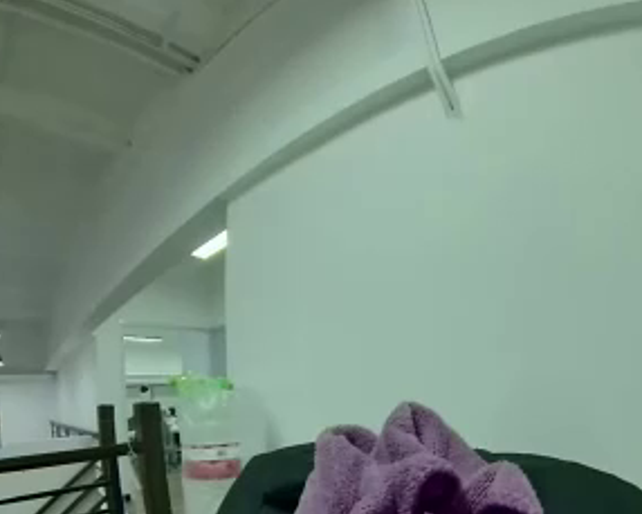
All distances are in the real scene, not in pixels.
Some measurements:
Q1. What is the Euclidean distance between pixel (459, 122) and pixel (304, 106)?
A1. 61.9 centimetres

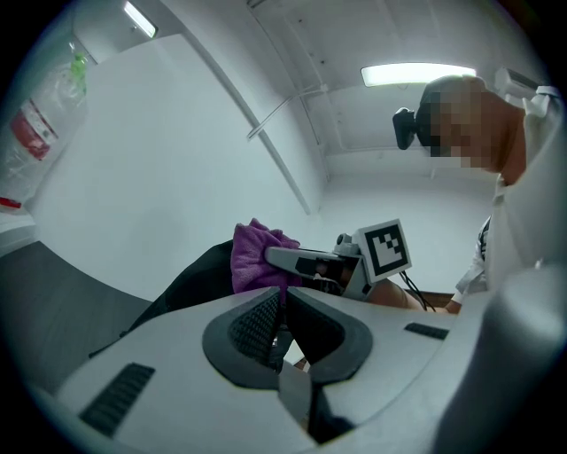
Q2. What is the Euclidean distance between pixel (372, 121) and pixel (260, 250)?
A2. 226.9 centimetres

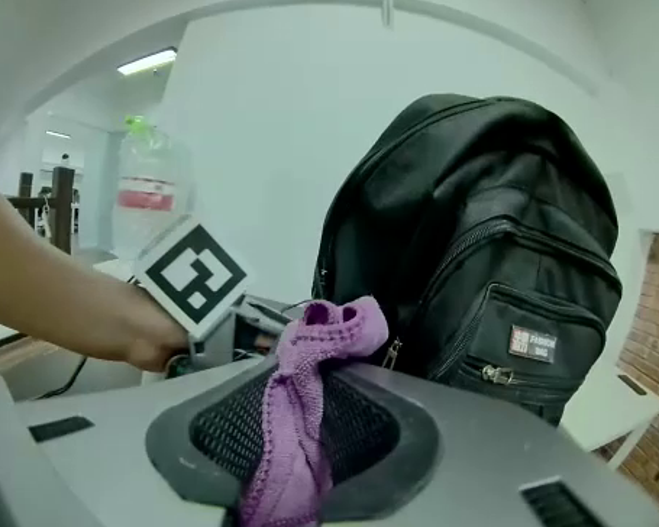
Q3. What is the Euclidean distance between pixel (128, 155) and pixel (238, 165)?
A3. 39.7 centimetres

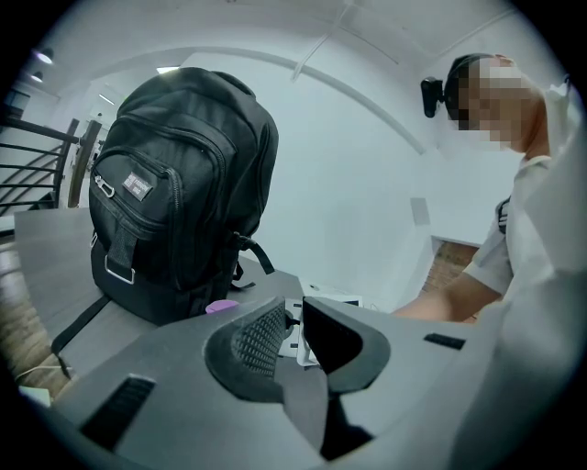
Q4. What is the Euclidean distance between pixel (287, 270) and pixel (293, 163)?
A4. 64.8 centimetres

